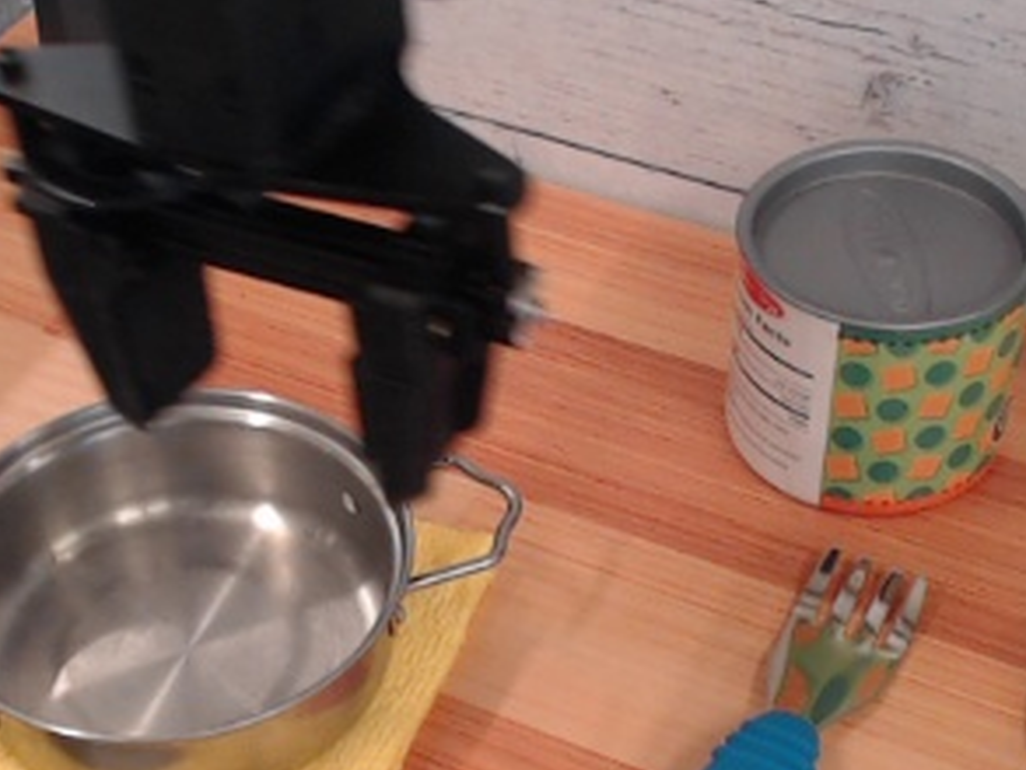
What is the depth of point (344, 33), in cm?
34.0
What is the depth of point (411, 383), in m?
0.34
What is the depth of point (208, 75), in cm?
32.5
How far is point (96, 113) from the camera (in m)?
0.35
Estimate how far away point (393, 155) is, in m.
0.33
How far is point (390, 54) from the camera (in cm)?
35.4
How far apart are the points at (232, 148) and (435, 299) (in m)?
0.04
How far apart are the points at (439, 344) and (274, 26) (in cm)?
5.6
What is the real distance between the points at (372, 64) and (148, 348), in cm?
7.1
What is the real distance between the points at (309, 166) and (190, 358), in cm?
7.8
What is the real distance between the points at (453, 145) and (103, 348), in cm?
8.3
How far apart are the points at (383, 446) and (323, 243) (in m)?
0.04
